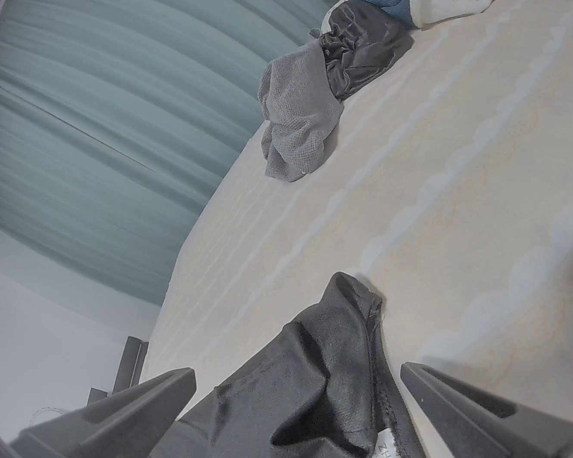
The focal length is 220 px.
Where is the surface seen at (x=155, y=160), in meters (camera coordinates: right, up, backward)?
(-0.905, 0.493, -1.418)

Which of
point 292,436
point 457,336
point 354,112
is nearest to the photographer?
point 457,336

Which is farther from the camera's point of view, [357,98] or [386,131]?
[357,98]

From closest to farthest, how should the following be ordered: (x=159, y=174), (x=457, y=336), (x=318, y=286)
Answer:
(x=457, y=336), (x=318, y=286), (x=159, y=174)

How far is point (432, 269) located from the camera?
0.342 ft

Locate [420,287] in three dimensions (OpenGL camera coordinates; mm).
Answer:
(72, -30, -105)

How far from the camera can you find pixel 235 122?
4.451 feet

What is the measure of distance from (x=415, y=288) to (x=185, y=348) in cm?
44.7

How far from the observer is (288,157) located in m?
0.286

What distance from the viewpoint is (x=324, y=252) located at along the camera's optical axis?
0.615 ft

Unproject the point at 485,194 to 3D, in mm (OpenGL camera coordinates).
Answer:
(107, 22, -96)

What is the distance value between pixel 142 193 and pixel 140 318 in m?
1.487

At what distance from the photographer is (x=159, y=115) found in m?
1.259

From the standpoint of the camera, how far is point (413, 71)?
0.209 m

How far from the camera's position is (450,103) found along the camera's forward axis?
145 millimetres

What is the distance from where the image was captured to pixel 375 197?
0.168m

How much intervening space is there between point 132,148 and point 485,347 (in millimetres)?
1823

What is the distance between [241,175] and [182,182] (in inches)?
38.63

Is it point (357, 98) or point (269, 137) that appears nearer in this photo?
point (357, 98)

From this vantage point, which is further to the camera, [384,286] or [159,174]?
[159,174]

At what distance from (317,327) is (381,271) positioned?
54mm

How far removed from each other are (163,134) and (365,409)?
1.672 metres

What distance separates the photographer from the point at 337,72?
30.7 centimetres
